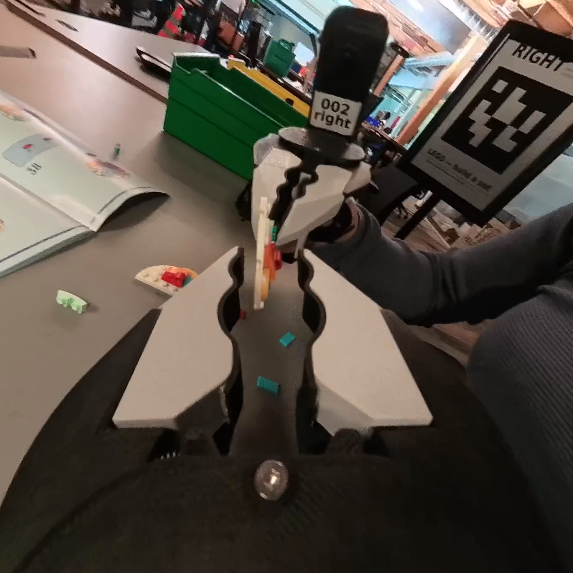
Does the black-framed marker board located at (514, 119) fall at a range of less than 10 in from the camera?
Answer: No
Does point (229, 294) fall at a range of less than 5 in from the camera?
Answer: Yes
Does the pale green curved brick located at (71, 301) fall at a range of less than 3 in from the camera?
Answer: No
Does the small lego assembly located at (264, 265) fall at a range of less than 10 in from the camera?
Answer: Yes
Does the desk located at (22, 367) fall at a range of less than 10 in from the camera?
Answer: Yes
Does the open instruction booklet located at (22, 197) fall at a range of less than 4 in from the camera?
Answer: No
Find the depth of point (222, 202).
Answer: The image puts point (222, 202) at a depth of 14.8 in.
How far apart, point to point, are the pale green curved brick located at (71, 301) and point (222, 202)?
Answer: Point (222, 202) lies at a distance from the pale green curved brick located at (71, 301) of about 9.5 in.
